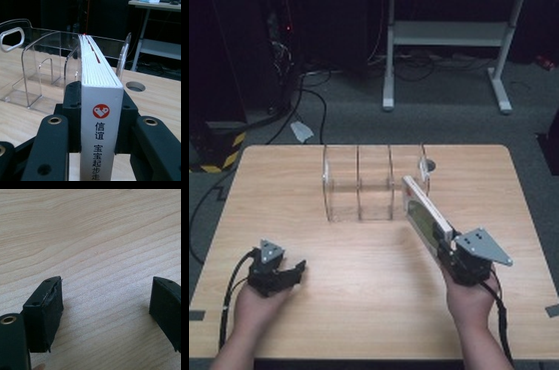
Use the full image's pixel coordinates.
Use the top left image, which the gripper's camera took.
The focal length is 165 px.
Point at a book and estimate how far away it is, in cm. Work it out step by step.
Location: (98, 113)
Edge pixels: (82, 107), (121, 107)
Span in pixels = 121 − 82 = 39 px
Actual span ≈ 1.7 cm
Distance = focal length × actual span / span in pixels = 165 × 1.7 / 39 = 7.2 cm
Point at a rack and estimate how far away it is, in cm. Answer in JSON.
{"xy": [28, 71], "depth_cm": 29.7}
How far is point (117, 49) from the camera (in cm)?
33.5
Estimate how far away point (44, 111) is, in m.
0.327
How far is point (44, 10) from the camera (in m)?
1.309
